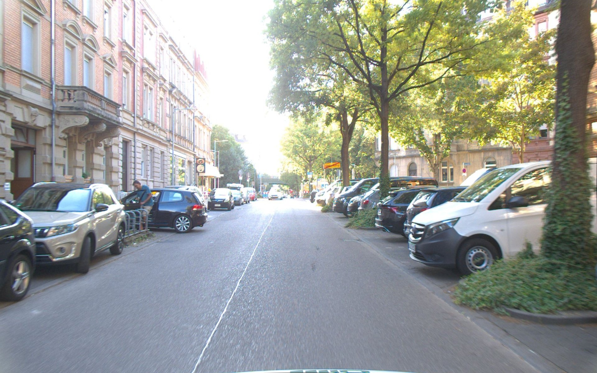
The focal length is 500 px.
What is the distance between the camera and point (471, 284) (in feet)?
23.0

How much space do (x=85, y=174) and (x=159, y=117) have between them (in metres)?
13.4

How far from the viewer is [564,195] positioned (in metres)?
6.53

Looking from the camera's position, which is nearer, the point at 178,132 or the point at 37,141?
the point at 37,141

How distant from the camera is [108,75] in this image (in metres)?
26.2

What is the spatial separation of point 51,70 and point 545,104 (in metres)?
22.4

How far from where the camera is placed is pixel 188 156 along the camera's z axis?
46519 mm

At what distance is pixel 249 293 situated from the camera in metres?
7.19

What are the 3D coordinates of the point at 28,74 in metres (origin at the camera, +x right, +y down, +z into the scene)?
(-9.55, -3.61, 17.43)

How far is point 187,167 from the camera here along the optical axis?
48603mm

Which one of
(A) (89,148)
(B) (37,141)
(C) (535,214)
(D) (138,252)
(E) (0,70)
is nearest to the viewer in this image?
(C) (535,214)

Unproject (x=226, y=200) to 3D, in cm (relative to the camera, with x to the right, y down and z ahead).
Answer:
(-526, 110, 3449)

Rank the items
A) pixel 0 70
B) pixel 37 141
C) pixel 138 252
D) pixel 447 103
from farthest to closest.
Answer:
1. pixel 447 103
2. pixel 37 141
3. pixel 0 70
4. pixel 138 252

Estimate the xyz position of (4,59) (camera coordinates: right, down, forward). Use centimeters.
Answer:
(-979, -386, 1646)

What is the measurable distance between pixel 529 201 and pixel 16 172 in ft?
60.1

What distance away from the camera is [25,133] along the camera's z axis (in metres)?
19.2

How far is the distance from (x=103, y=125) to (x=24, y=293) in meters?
15.8

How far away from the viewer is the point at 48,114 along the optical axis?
19.1m

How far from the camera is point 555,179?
21.6 ft

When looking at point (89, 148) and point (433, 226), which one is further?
point (89, 148)

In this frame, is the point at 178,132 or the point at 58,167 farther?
the point at 178,132

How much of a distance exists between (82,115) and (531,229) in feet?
57.2

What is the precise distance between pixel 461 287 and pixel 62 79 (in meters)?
18.4
